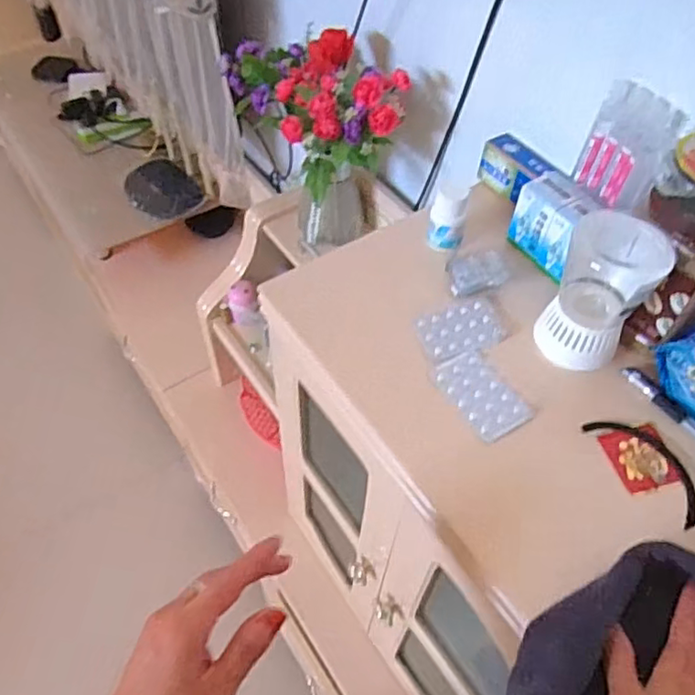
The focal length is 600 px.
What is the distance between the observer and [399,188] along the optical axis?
35.59 inches

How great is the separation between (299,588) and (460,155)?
895 mm

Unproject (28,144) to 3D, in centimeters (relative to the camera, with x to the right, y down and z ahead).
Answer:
(-82.2, -52.2, 155.9)

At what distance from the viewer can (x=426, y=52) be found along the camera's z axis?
2.385 ft

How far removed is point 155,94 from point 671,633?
125.3 cm

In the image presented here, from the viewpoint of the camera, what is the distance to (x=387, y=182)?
913mm

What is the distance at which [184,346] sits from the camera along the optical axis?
4.870 feet

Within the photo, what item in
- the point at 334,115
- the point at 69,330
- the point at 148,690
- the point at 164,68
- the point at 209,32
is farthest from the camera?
the point at 69,330

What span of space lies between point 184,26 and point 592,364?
31.13 inches

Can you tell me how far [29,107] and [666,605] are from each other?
1716 mm

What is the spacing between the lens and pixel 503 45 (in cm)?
64.1

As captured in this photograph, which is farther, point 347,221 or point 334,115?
point 347,221

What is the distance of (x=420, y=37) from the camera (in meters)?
0.725

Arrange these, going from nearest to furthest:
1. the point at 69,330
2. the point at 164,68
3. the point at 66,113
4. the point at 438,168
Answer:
the point at 438,168, the point at 164,68, the point at 66,113, the point at 69,330

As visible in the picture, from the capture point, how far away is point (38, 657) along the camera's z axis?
4.958ft

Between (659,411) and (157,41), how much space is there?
3.214 feet

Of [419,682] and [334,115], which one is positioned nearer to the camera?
[334,115]

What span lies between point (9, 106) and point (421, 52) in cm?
125.4

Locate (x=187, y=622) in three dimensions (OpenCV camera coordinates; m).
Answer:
(-0.087, 0.150, 0.330)

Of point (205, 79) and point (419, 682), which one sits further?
point (205, 79)

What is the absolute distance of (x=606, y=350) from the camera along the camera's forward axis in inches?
20.89

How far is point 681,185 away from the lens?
43.6cm

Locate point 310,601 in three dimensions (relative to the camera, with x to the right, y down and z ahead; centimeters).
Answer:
(-7.4, 50.8, 121.0)
